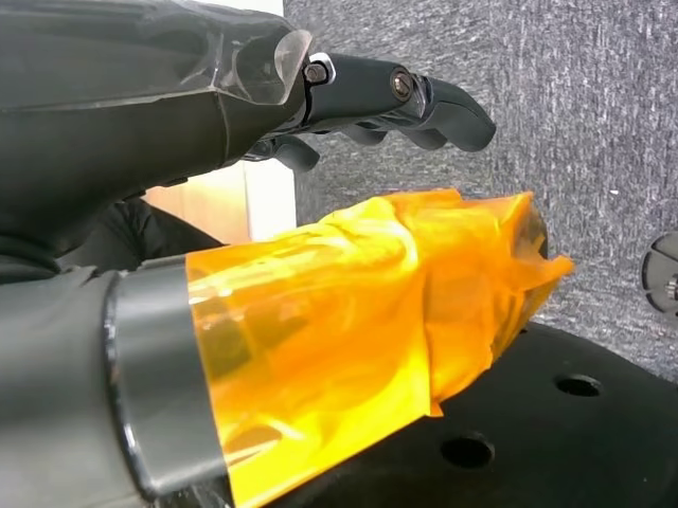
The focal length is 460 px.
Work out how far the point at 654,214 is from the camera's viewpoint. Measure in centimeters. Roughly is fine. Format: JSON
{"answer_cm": 47}
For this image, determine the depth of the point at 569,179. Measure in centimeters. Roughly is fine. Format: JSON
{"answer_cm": 54}
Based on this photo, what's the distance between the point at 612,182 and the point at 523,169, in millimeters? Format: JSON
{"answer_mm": 115}
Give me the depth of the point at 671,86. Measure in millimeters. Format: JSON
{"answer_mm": 444}
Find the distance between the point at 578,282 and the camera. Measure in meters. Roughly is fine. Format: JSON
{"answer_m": 0.55}
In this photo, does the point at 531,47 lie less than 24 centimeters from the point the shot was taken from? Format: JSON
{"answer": false}
